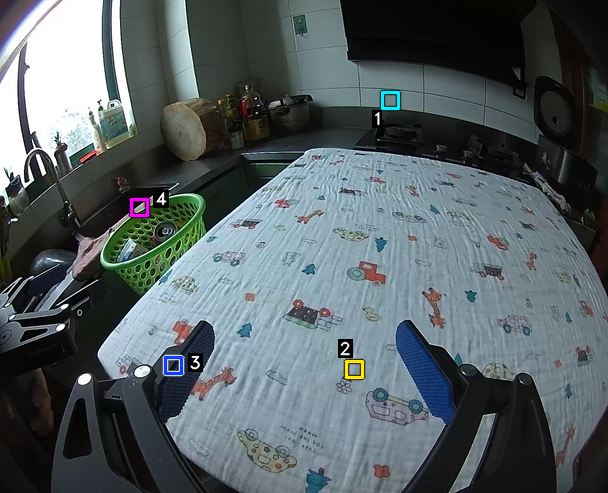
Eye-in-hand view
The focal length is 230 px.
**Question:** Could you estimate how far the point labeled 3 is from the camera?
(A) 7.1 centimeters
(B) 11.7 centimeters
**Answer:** A

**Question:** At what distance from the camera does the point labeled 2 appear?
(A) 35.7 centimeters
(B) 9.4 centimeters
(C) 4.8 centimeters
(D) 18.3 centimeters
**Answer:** D

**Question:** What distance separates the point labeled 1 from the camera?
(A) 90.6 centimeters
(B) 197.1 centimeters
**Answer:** A

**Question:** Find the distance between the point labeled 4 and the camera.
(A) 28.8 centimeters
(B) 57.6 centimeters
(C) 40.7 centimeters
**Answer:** B

